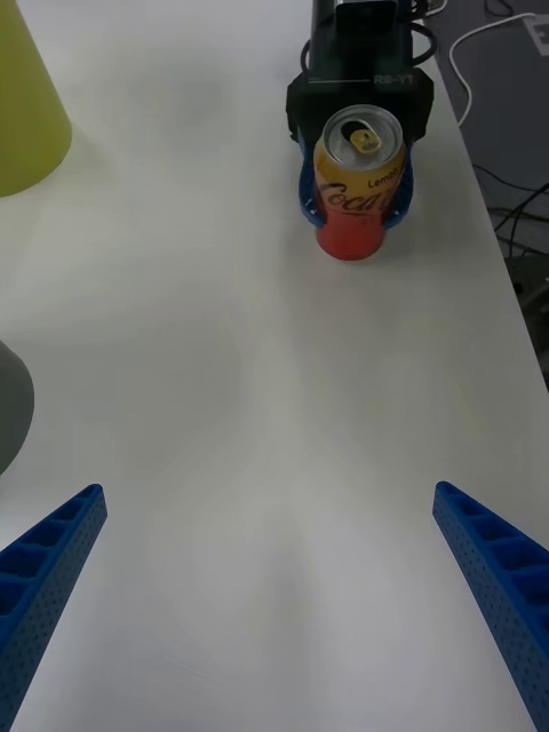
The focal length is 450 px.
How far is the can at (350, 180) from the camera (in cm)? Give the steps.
Physical size ~ 5.8 cm
Edges: (314, 169), (393, 194)
Size in the image = sqrt((393 - 314)**2 + (194 - 169)**2) = 83 px
Depth = focal length * physical size / size in the image = 450 * 5.8 / 83 = 31.4 cm
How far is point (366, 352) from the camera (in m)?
0.367
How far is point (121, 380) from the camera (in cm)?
38.3
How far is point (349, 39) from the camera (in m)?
0.284
